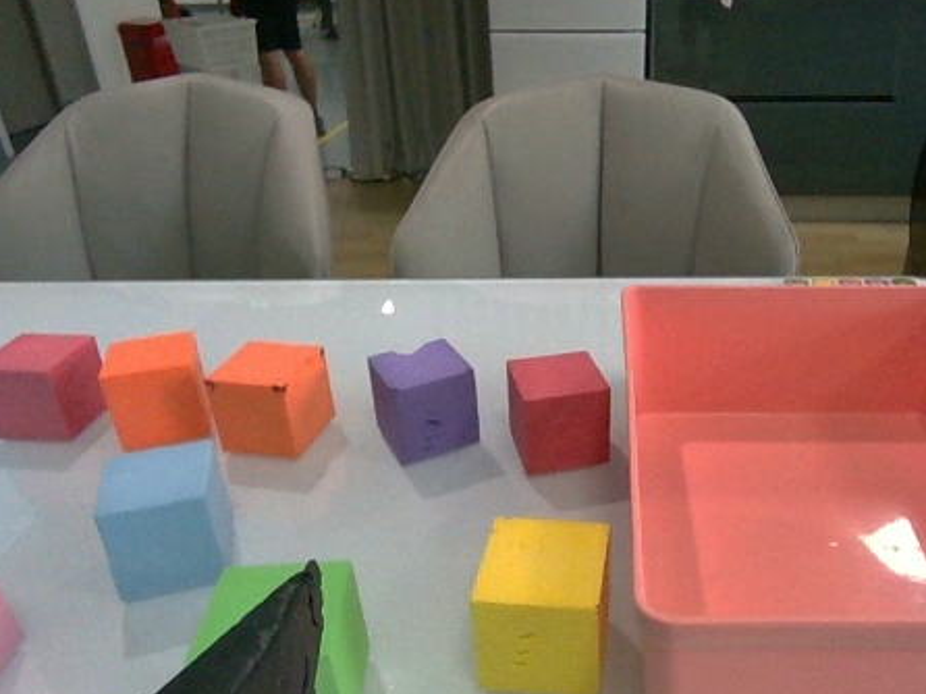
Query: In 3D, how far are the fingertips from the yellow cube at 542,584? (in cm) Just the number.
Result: 29.1
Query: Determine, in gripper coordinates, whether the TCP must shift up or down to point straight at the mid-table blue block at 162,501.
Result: down
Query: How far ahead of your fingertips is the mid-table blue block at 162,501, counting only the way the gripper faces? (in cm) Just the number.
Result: 27.8
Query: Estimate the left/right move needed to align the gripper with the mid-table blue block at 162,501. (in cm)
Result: 22.5 left
